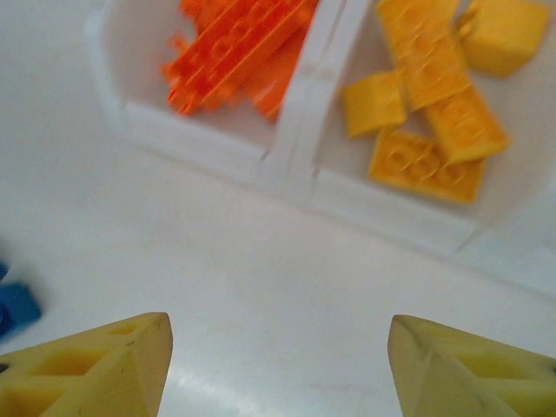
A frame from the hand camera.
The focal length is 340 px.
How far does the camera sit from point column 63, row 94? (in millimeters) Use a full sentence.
The range from the camera to point column 63, row 94 is 255 millimeters.
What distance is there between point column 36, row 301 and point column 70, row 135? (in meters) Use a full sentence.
Taking depth into account, point column 36, row 301 and point column 70, row 135 are 0.124 meters apart.
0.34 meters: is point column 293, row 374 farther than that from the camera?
No
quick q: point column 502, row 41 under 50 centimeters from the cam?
Yes
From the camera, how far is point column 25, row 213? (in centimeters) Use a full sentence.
Point column 25, row 213 is at a depth of 25.1 centimeters.
